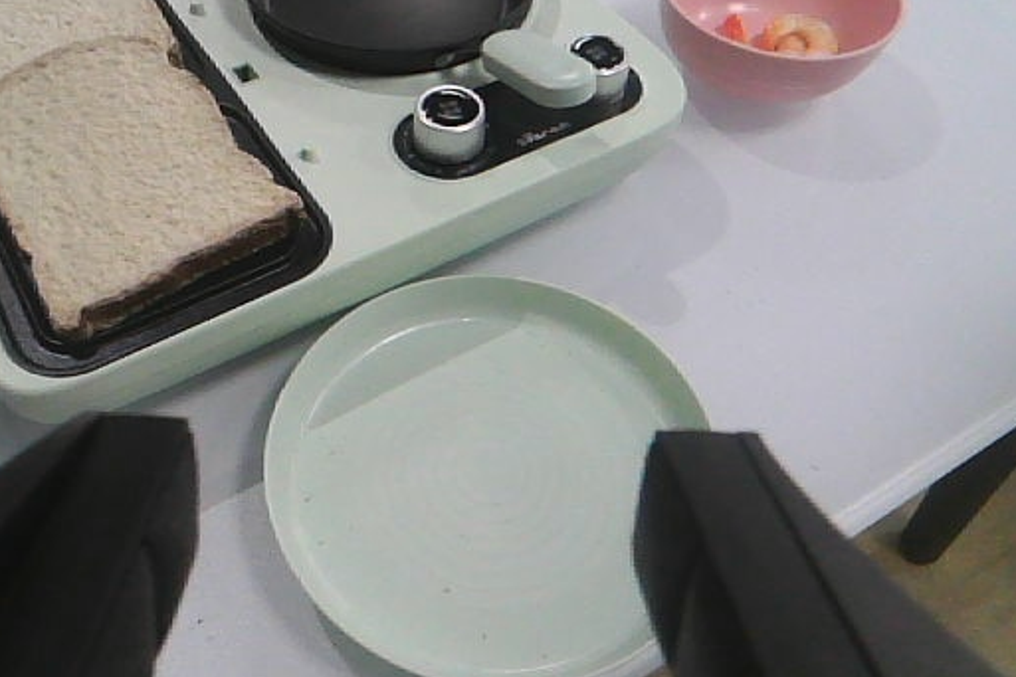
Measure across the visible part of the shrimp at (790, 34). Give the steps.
Physical size: about 4.3 cm
Endpoints: (761, 34), (834, 34)
Size in the image = 834 - 761 = 73 px
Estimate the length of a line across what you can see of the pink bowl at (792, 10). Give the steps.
Physical size: about 13.1 cm
Endpoints: (662, 10), (902, 10)
Size in the image = 902 - 662 = 240 px
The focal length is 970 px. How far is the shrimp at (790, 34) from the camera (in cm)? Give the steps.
Depth = focal length * physical size / size in the image = 970 * 4.3 / 73 = 57.1 cm
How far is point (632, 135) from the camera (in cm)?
46.1
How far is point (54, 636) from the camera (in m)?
0.08
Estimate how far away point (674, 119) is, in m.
0.47
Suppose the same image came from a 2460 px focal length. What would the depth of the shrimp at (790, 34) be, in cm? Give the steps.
Depth = focal length * physical size / size in the image = 2460 * 4.3 / 73 = 144.9 cm
